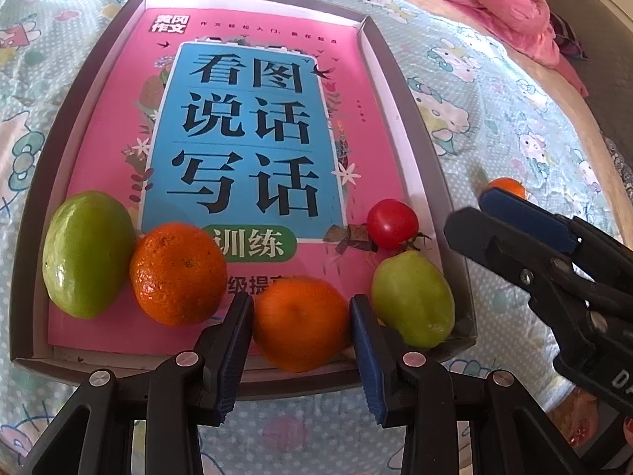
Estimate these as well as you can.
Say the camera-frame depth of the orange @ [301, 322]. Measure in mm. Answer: 99 mm
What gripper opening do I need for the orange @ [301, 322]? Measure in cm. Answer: 3.5 cm
